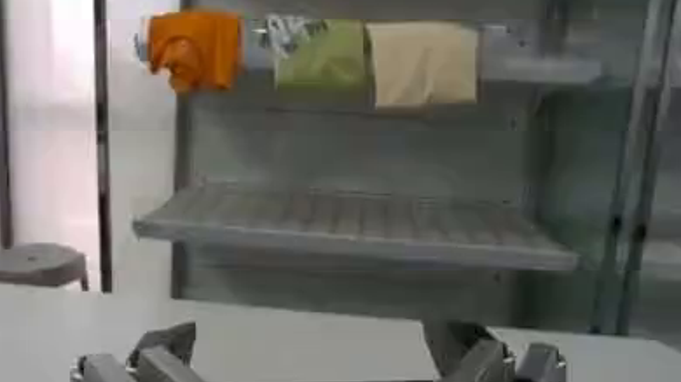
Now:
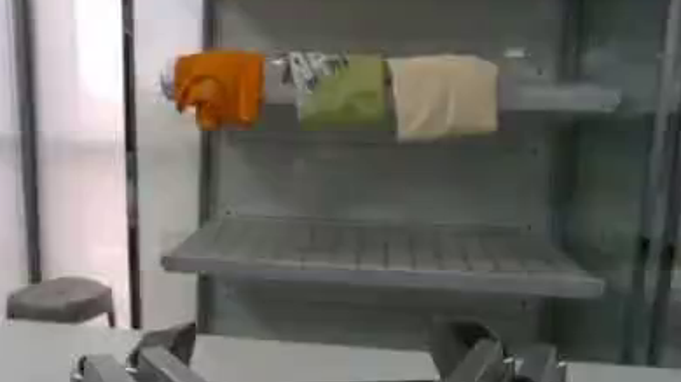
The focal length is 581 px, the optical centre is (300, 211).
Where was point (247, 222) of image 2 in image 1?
[222, 189]
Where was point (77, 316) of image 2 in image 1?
[49, 282]
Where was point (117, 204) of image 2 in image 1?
[89, 169]
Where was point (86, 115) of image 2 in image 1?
[59, 76]
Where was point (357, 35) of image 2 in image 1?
[338, 1]
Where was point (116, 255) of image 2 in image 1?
[86, 220]
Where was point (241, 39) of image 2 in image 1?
[220, 1]
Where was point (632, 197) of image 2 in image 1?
[608, 172]
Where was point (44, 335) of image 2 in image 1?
[5, 298]
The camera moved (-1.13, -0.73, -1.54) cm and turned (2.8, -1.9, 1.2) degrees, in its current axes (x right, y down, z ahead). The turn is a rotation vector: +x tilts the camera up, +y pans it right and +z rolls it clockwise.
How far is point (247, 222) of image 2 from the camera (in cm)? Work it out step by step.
Match in image 1: (222, 189)
Lens distortion: small
With the camera's turn undone = (222, 189) rotated by (-2.8, 1.9, -1.2) degrees = (241, 219)
Shift in x = 241 - 247 = -6 px, too small to triangulate
Estimated depth ≈ 154.8 cm
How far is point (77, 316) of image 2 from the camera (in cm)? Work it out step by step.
Match in image 1: (49, 282)
Lens distortion: small
With the camera's turn undone = (49, 282) rotated by (-2.8, 1.9, -1.2) degrees = (72, 315)
Shift in x = 72 - 77 = -5 px, too small to triangulate
Estimated depth ≈ 166.5 cm
